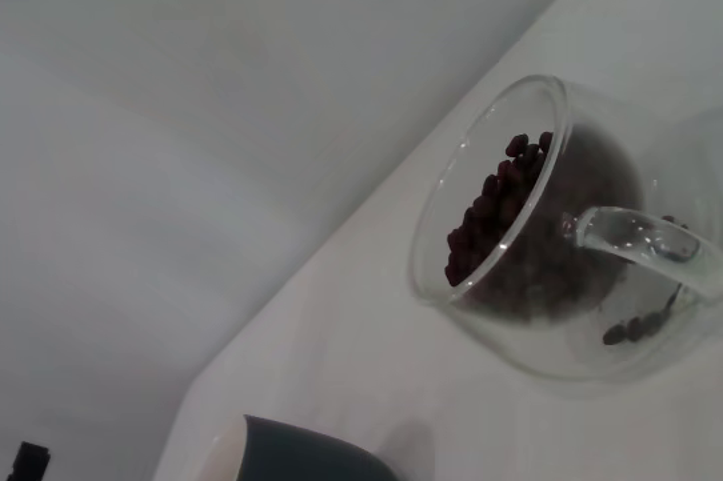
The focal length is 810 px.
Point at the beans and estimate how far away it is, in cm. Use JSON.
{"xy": [498, 201], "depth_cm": 29.8}
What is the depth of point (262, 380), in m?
0.708
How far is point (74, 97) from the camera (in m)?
0.639
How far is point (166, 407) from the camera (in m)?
1.024
